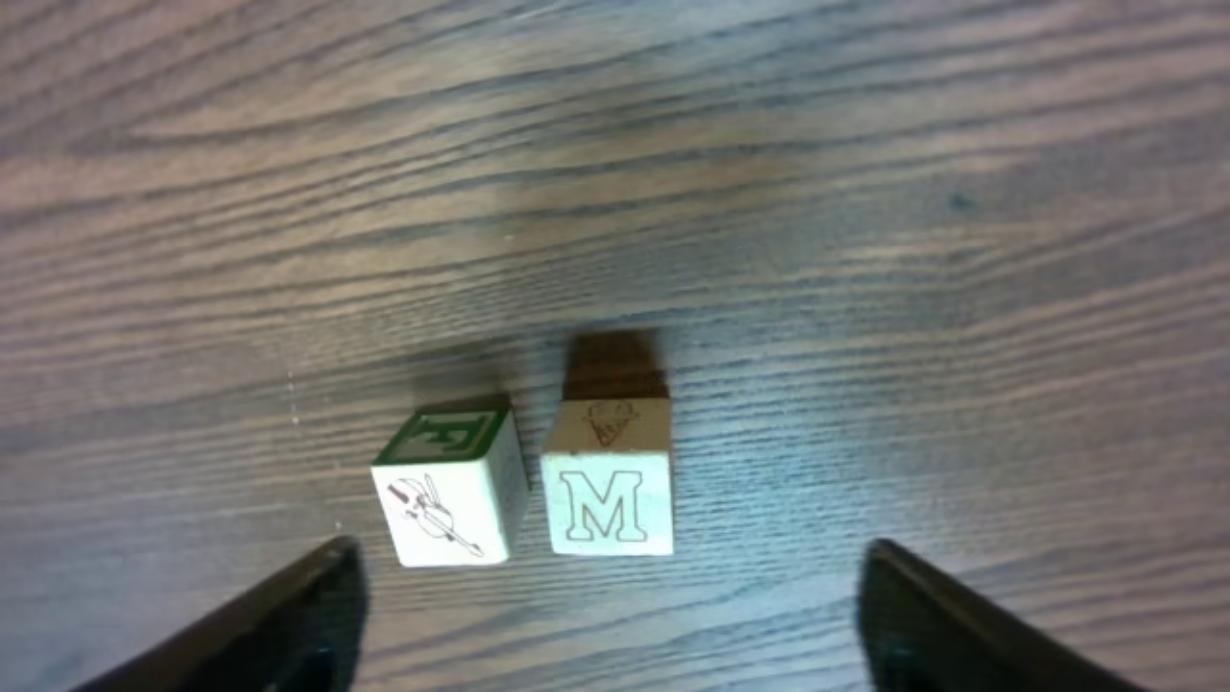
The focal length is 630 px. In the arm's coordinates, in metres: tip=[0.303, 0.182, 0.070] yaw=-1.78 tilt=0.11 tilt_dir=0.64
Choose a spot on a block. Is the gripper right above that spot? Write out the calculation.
Block: pixel (608, 448)
Going straight down, the gripper lands at: (634, 371)
Offset right in the picture ≈ -0.004 m
Offset up in the picture ≈ -0.008 m
Picture right, in the arm's axes = (cos(yaw), sin(yaw)) = (cos(-1.78), sin(-1.78)) = (-0.208, -0.978)
Picture up, in the arm's axes = (-sin(yaw), cos(yaw)) = (0.978, -0.208)
Move = offset right × picture right + offset up × picture up = -0.004 × (-0.208, -0.978) + (-0.008) × (0.978, -0.208) = (-0.007, 0.006) m
Target = tip + move = (0.303, 0.182) + (-0.007, 0.006) = (0.296, 0.188) m
Distance to move = √((-0.007)² + 0.006²) = 0.009 m
Lined up (within 0.02 m)? 0.009 < 0.02, so yes
